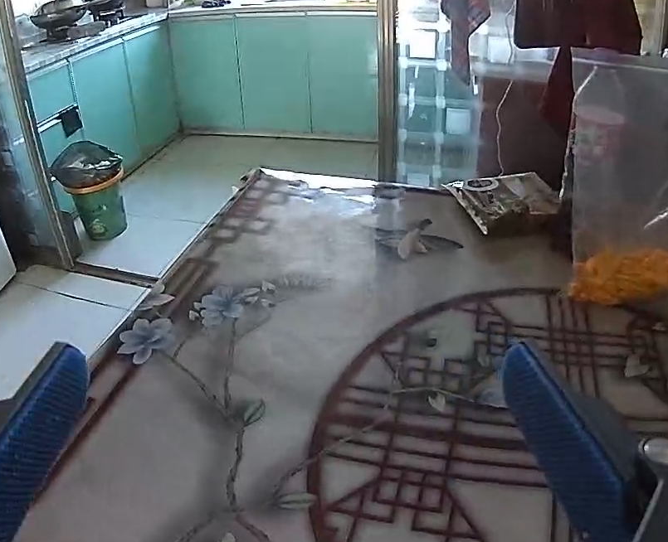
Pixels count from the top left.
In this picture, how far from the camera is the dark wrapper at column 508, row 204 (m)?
It's about 0.631 m away.

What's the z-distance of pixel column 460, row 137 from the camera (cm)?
Somewhere near 120.9 cm.

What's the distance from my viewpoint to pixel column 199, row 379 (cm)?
About 45.4 cm.

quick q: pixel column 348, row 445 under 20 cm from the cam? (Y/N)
N

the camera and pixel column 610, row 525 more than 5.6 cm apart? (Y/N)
Y

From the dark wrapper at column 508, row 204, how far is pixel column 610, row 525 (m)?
~0.599 m

